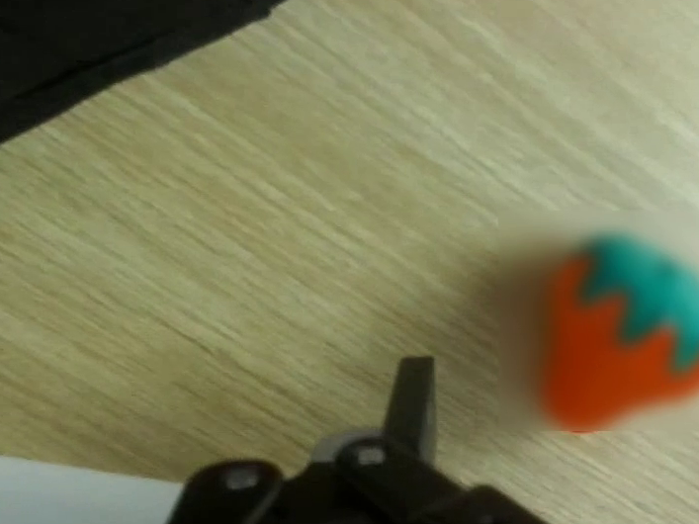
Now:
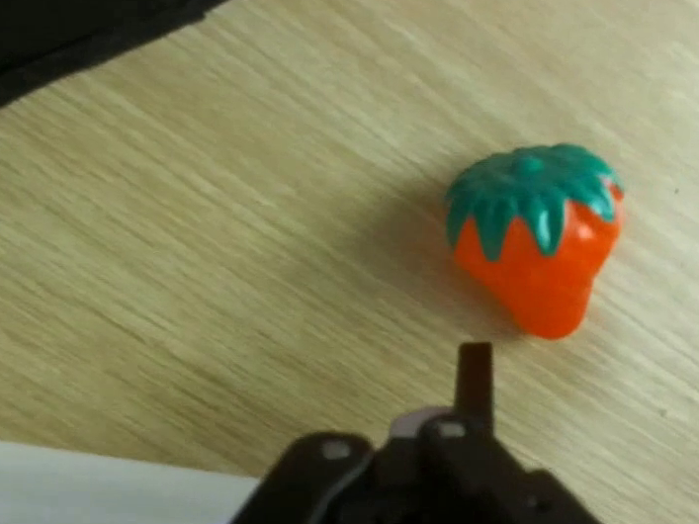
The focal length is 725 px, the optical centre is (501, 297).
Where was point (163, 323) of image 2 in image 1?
[230, 334]
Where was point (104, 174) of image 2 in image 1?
[168, 180]
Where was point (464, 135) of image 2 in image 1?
[537, 137]
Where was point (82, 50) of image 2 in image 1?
[146, 51]
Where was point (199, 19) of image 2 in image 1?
[264, 16]
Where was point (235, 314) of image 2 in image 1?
[303, 325]
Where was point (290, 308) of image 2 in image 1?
[357, 318]
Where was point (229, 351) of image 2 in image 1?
[297, 362]
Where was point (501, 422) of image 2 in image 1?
[571, 434]
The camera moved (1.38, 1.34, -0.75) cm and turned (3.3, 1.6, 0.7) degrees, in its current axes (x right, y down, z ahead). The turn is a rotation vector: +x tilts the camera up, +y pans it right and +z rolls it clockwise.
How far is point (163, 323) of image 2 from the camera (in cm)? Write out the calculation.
In image 1: (230, 334)
Lens distortion: small
With the camera's turn undone = (230, 334) rotated by (-3.3, -1.6, -0.7) degrees = (206, 380)
Disparity in y = 380 - 323 = 57 px
Pixels from centre = 380 - 297 = 83 px
Depth = (focal length * move down - pixels from centre * move ahead) / disparity = (725 * 1.34 - 83 * (-0.75)) / 57 = (971.5 - (-62.25)) / 57 = 1033.75 / 57 = 18.1 cm
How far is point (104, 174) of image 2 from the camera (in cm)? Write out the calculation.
In image 1: (168, 180)
Lens distortion: small
With the camera's turn undone = (168, 180) rotated by (-3.3, -1.6, -0.7) degrees = (145, 225)
Disparity in y = 225 - 174 = 51 px
Pixels from centre = 225 - 297 = -72 px
Depth = (focal length * move down - pixels from centre * move ahead) / disparity = (725 * 1.34 - (-72) * (-0.75)) / 51 = (971.5 - 54) / 51 = 917.5 / 51 = 18.0 cm
